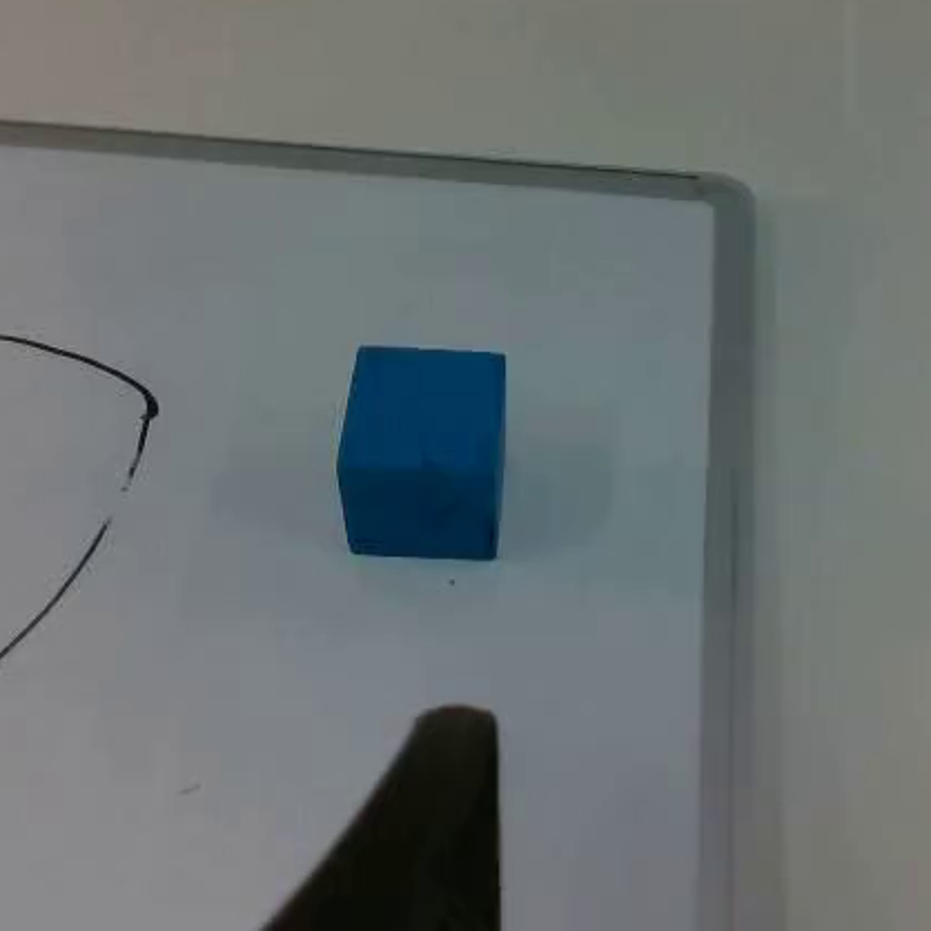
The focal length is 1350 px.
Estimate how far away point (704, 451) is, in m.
0.486
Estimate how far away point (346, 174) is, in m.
0.581
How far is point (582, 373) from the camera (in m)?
0.510
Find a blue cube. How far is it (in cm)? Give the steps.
Location: (422, 455)
Endpoints: (415, 558), (426, 351)
Span in pixels = √((426 − 415)² + (558 − 351)²) = 207 px
Real span ≈ 6.9 cm
Depth = focal length × real span ÷ span in pixels = 1350 × 6.9 ÷ 207 = 45.0 cm
